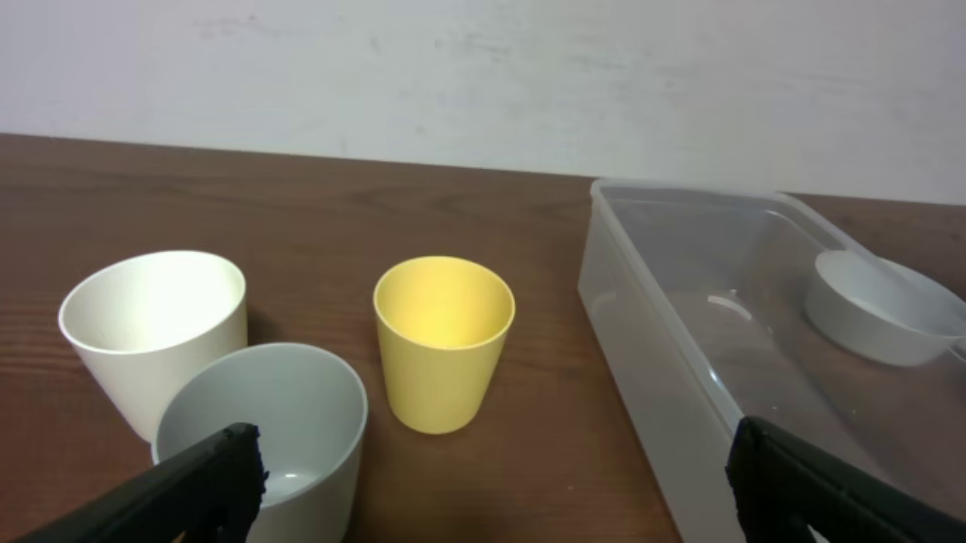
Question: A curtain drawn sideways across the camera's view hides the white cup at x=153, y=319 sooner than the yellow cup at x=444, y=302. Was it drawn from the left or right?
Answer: Left

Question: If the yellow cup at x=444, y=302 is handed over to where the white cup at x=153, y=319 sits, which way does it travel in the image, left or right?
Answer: Left

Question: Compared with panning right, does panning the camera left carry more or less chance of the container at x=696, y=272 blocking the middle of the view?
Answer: Less

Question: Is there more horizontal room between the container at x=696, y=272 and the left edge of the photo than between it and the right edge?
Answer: Yes

